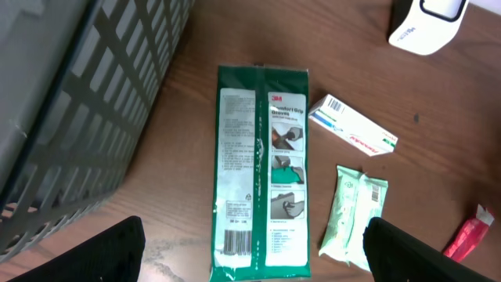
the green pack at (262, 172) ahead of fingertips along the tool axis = 226 mm.
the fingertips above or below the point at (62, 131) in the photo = Below.
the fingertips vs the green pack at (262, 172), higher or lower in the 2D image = Lower.
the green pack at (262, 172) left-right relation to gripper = Right.
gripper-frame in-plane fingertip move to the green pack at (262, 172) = 15 mm right, 121 mm down.
